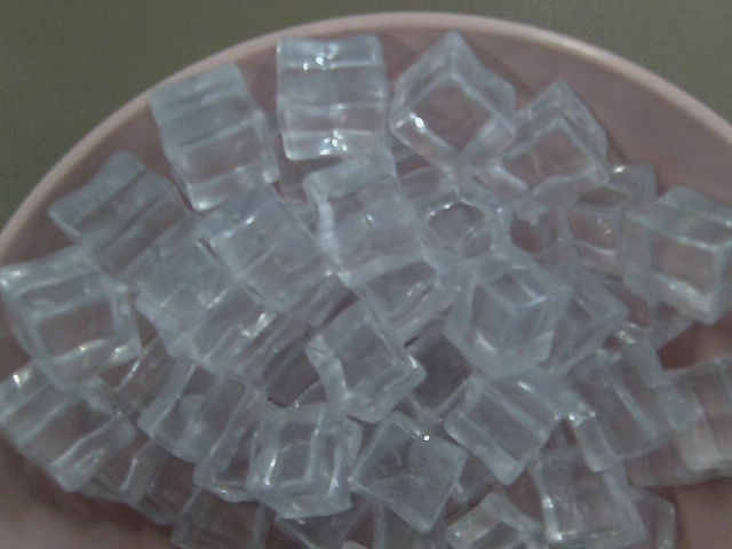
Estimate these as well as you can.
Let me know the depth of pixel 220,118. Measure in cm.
approximately 13.2 centimetres
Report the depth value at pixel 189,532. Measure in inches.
approximately 6.7 inches
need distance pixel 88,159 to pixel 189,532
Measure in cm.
approximately 11.8 centimetres
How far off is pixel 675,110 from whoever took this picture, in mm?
approximately 121 millimetres
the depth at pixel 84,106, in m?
approximately 0.230 metres
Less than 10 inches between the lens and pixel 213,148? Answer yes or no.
yes
